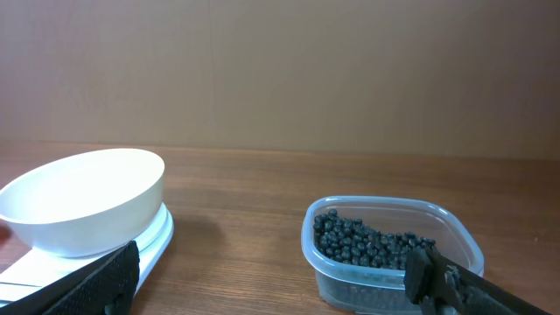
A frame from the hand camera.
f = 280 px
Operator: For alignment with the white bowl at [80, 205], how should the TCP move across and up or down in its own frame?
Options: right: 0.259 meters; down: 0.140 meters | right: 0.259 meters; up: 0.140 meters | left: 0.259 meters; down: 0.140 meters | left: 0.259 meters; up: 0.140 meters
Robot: left: 0.259 meters; down: 0.140 meters
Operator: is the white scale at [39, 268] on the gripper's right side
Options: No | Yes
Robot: No
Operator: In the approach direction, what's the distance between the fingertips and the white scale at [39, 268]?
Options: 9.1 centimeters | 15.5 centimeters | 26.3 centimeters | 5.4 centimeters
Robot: 15.5 centimeters
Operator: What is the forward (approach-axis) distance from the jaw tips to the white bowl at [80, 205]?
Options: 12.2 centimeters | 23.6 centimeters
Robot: 23.6 centimeters
